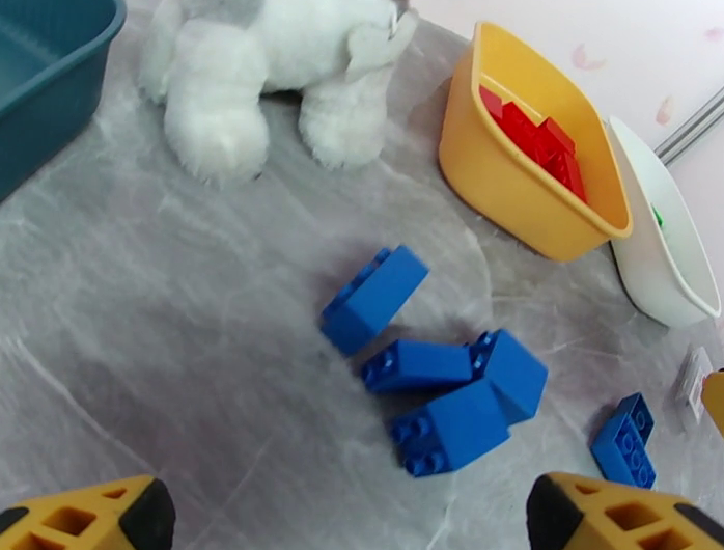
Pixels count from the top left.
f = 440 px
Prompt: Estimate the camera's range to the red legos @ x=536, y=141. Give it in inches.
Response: 13.9

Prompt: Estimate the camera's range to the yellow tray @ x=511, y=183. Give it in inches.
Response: 10.1

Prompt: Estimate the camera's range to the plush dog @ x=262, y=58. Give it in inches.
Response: 6.8

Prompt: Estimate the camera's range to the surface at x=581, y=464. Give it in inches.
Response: 9.3

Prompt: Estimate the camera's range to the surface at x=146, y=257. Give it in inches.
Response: 7.0

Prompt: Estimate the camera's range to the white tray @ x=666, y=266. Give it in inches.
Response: 12.1

